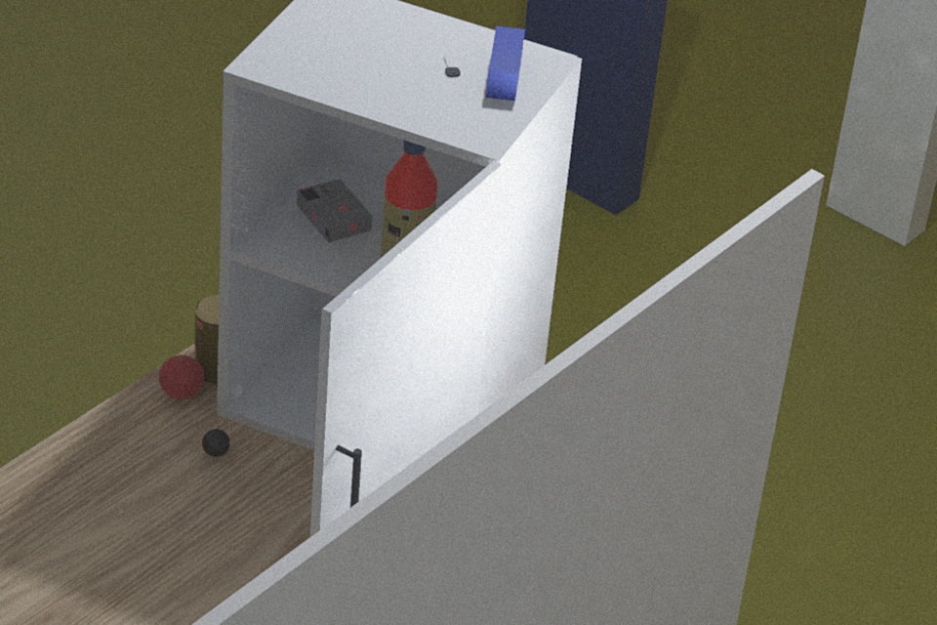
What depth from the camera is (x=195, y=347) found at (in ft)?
12.645

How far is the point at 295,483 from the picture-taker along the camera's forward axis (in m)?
3.724

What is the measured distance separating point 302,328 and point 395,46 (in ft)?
1.973

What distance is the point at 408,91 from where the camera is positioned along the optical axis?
3447mm

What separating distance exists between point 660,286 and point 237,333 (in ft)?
2.529

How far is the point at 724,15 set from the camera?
638.7cm

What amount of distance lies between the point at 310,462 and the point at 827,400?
179.4 centimetres

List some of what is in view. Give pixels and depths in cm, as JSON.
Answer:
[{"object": "block", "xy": [505, 63], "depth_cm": 343.8}]

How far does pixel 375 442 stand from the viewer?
10.946 ft

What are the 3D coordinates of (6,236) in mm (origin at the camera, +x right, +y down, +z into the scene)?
(-963, -158, 5502)

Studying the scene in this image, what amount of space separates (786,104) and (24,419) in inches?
79.45

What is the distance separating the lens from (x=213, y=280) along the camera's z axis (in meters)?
5.439

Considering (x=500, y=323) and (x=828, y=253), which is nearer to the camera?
(x=500, y=323)

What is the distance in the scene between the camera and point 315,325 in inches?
156.54

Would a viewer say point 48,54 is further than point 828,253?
Yes

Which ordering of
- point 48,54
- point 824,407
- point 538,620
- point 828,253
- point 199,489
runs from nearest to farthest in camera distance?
point 538,620 → point 199,489 → point 824,407 → point 828,253 → point 48,54

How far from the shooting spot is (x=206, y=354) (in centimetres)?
384.0

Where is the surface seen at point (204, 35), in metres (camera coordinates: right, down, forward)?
(-0.615, -0.644, 6.148)
